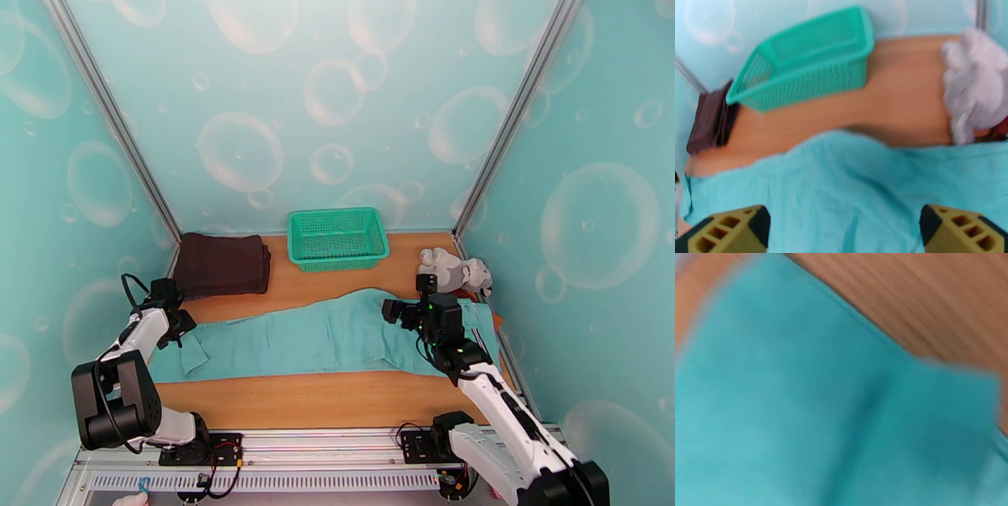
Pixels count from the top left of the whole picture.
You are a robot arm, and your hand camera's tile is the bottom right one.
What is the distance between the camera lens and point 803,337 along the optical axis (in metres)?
0.140

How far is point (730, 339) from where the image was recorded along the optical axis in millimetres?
140

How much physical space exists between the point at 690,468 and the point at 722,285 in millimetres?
74

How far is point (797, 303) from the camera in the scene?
0.140 m

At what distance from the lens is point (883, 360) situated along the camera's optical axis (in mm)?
141

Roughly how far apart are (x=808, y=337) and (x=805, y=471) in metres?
0.049

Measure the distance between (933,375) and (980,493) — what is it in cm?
4.9

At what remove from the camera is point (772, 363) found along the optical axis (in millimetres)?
140

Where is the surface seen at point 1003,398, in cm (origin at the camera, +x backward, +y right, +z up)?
(-13.8, 6.1, -0.7)

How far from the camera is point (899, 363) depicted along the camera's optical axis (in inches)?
5.53

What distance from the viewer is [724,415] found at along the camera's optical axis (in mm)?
143

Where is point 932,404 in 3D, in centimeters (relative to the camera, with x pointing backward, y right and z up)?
(-13.9, 3.3, -0.9)

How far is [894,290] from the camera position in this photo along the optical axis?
0.141 metres

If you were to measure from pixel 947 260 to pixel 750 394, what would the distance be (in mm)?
89
